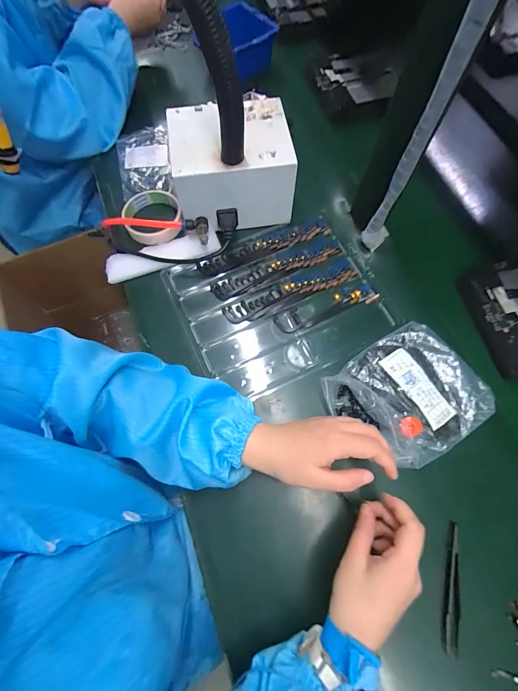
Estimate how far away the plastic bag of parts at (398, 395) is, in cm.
37.4
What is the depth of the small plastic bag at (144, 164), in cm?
53.2
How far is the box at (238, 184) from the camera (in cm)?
44.5
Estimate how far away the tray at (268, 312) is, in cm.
44.0
